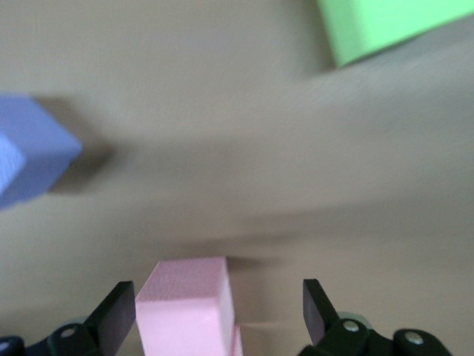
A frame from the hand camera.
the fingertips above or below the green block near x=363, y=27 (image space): Below
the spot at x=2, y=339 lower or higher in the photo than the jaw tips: Lower
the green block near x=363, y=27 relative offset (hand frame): Right by 0.079 meters, up by 0.142 meters, forward by 0.007 meters
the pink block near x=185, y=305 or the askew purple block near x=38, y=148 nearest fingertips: The pink block
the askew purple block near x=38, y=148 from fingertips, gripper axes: Left by 0.122 meters, up by 0.077 meters, forward by 0.035 meters
